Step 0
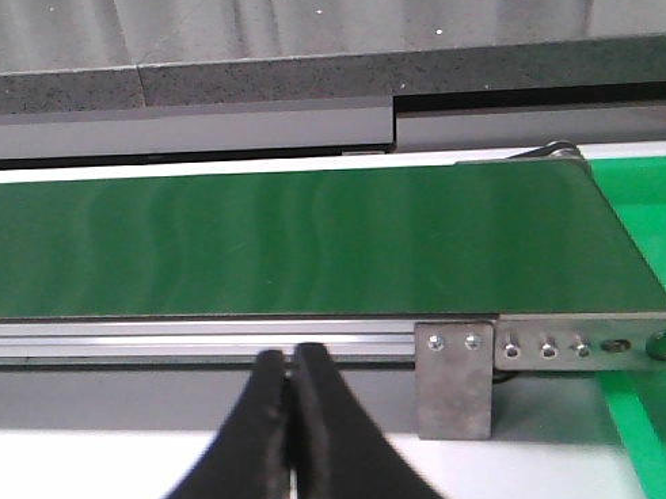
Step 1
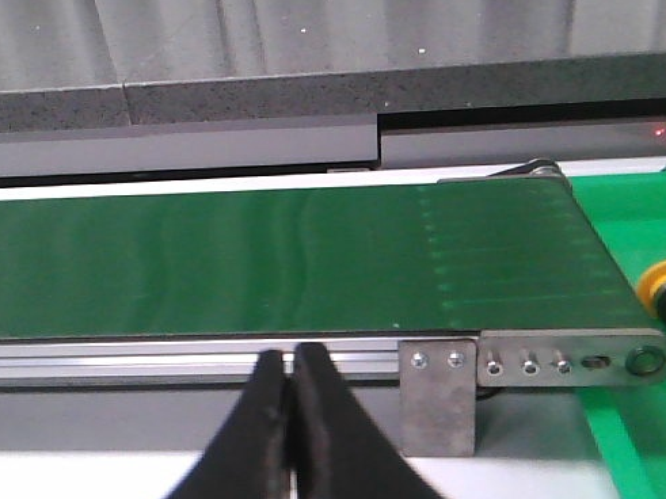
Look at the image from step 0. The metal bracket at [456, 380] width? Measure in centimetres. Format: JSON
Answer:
{"answer_cm": 3.3}
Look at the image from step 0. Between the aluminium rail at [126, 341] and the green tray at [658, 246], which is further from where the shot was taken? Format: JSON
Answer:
{"answer": "green tray"}
